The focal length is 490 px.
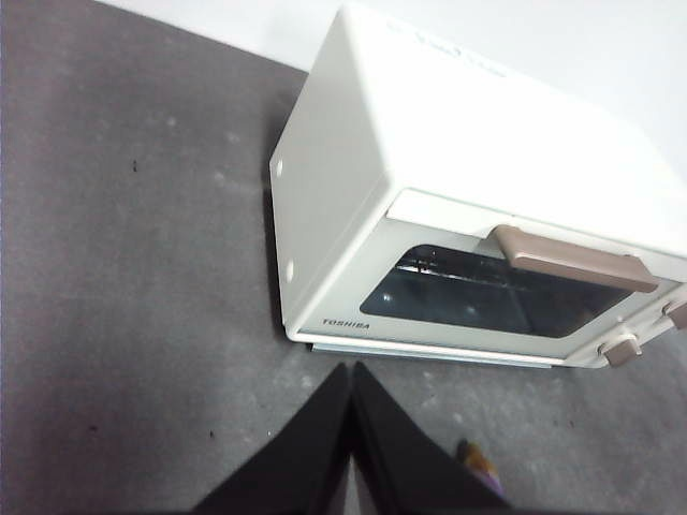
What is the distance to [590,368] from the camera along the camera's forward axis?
0.573 meters

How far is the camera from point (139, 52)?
57.3cm

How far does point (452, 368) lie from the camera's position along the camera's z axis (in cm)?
47.7

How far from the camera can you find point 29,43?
0.501m

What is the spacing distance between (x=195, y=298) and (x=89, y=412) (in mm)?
115

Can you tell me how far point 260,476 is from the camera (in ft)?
0.234

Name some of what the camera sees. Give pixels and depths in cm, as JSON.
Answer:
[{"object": "oven", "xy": [451, 172], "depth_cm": 27.9}]

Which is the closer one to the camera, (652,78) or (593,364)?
(593,364)

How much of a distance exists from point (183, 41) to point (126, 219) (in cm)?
32.3

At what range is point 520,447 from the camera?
0.451 m

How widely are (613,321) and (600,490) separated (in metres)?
0.163

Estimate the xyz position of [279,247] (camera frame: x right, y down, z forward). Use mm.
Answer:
(-63, -9, 422)

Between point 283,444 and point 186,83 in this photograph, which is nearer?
point 283,444

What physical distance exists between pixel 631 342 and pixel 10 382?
0.506 metres

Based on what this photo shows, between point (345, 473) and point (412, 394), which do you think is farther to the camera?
point (412, 394)

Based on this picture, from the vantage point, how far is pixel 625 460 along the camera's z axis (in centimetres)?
50.1

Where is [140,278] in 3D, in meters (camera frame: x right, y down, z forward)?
(-0.168, 0.016, 0.388)

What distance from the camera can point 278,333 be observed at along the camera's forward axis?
0.413 meters
